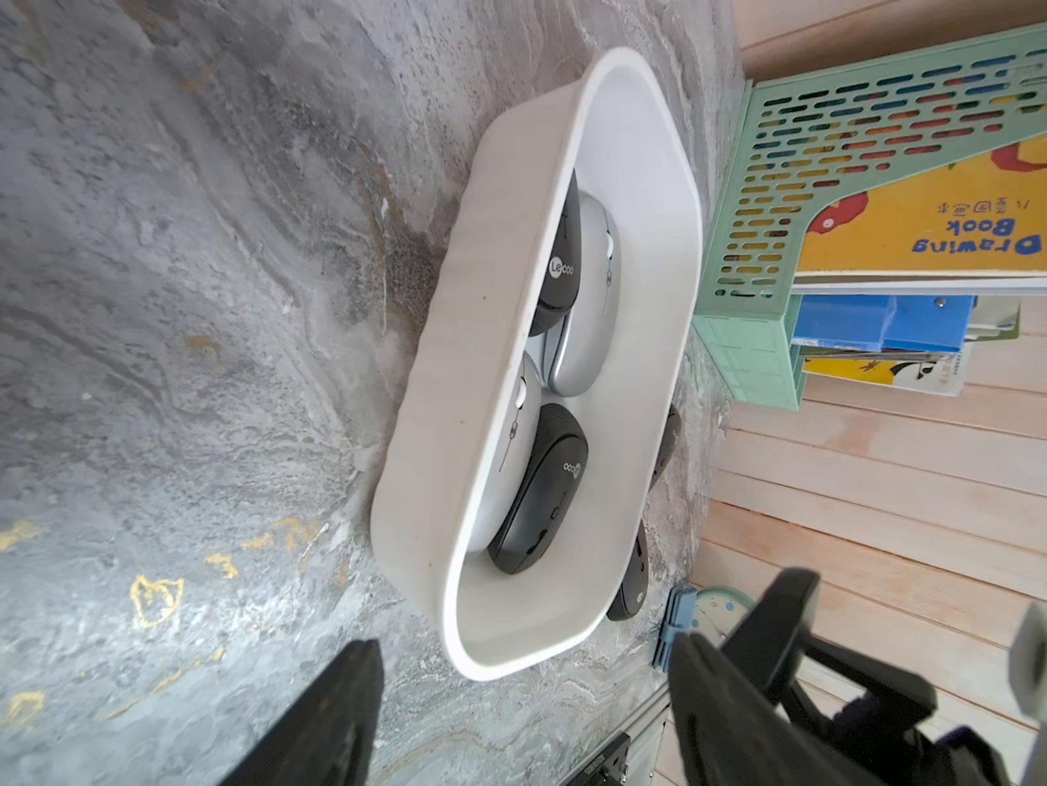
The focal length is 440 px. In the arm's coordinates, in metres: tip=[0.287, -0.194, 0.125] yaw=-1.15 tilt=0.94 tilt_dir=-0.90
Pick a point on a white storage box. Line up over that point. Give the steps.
White storage box: at (599, 126)
Going straight down, the gripper lands at: (282, 500)
Offset right in the image ≈ 0.137 m
Offset up in the image ≈ 0.134 m
Image right, in the arm's axes = (cos(yaw), sin(yaw)) = (cos(-1.15), sin(-1.15)) = (0.408, -0.913)
Image up, in the arm's axes = (-sin(yaw), cos(yaw)) = (0.913, 0.408)
Move = offset right × image right + offset up × image up = 0.137 × (0.408, -0.913) + 0.134 × (0.913, 0.408) = (0.178, -0.070) m
Goal = tip + move = (0.287, -0.194) + (0.178, -0.070) = (0.465, -0.264) m
Length of the move = √(0.178² + (-0.070)²) = 0.191 m
Already lined up (within 0.02 m)? 0.191 ≥ 0.02, so no
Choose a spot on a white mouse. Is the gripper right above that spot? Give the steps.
White mouse: at (517, 437)
Going straight down, the gripper lands at: (282, 500)
Offset right in the image ≈ 0.097 m
Offset up in the image ≈ 0.001 m
Image right, in the arm's axes = (cos(yaw), sin(yaw)) = (cos(-1.15), sin(-1.15)) = (0.408, -0.913)
Image up, in the arm's axes = (-sin(yaw), cos(yaw)) = (0.913, 0.408)
Move = offset right × image right + offset up × image up = 0.097 × (0.408, -0.913) + 0.001 × (0.913, 0.408) = (0.040, -0.088) m
Goal = tip + move = (0.287, -0.194) + (0.040, -0.088) = (0.327, -0.282) m
Length of the move = √(0.040² + (-0.088)²) = 0.097 m
Lined up (within 0.02 m)? 0.097 ≥ 0.02, so no
